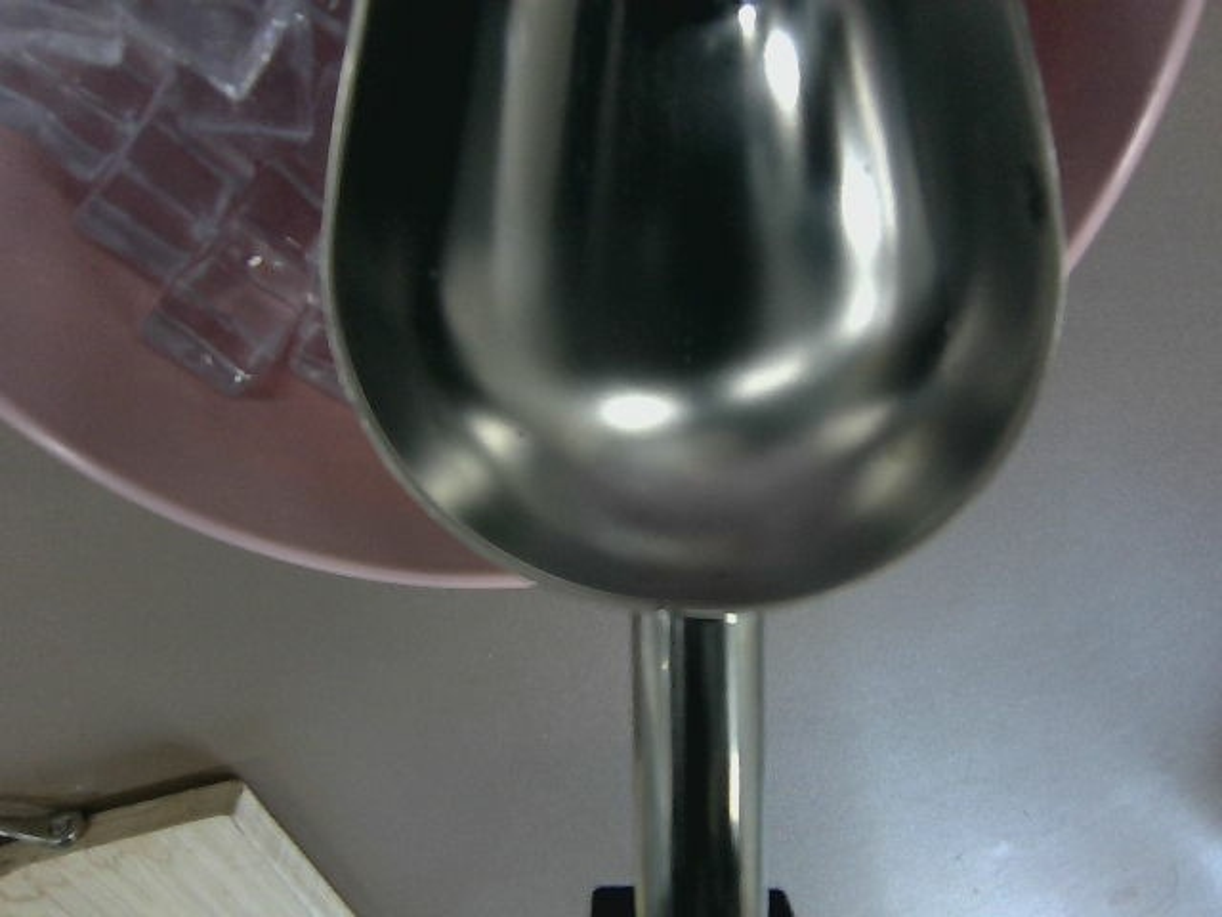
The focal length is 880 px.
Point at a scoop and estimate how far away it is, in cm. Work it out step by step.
Location: (694, 281)
Endpoints: (386, 458), (997, 458)
Size in pixels = 997 - 386 = 611 px
Physical size ≈ 8.9 cm
Depth = focal length * physical size / size in pixels = 880 * 8.9 / 611 = 12.8 cm
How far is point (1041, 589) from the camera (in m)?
0.32
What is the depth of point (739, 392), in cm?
12.9
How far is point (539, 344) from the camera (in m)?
0.13
